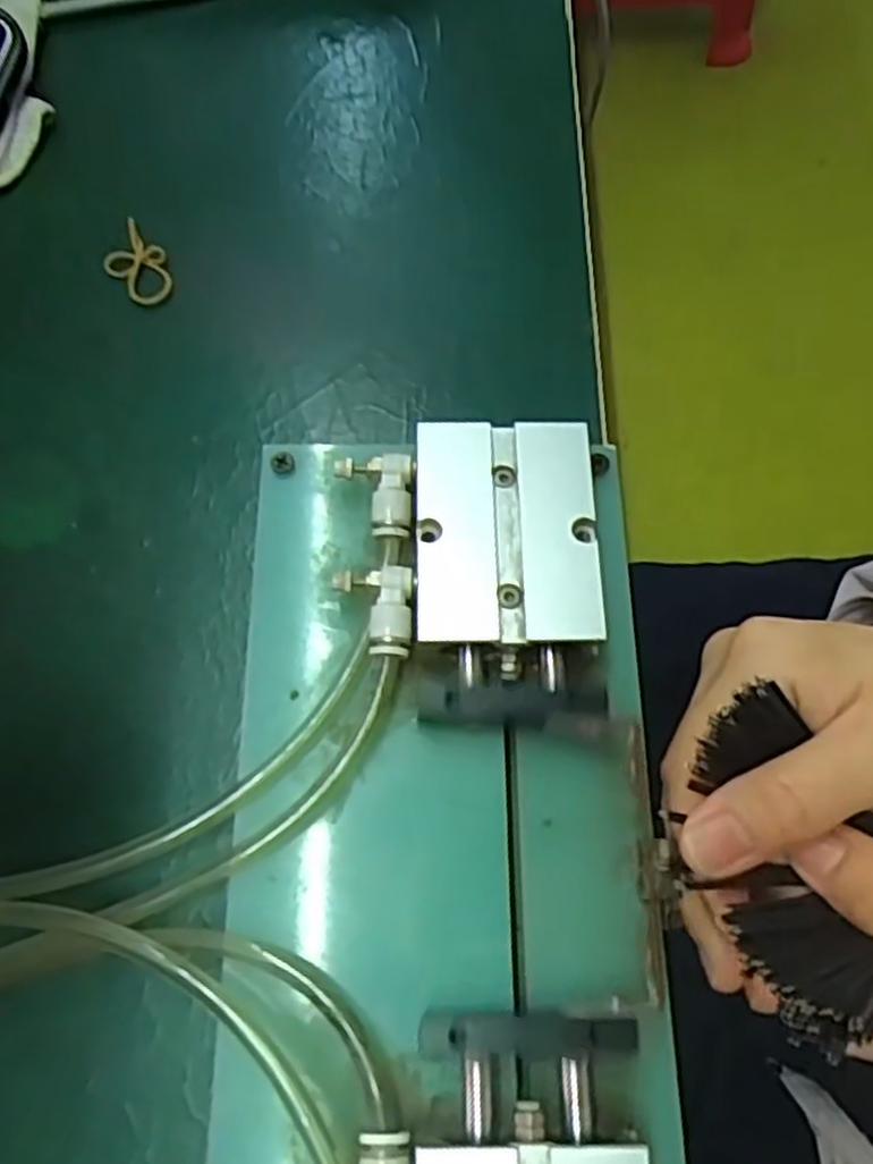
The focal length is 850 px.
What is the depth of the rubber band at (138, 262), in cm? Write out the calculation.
Edge pixels: (110, 252), (162, 304)
True span: about 2.9 cm
Apparent span = sqrt((162 - 110)^2 + (304 - 252)^2) = 74 px
Depth = focal length * true span / apparent span = 850 * 2.9 / 74 = 33.3 cm
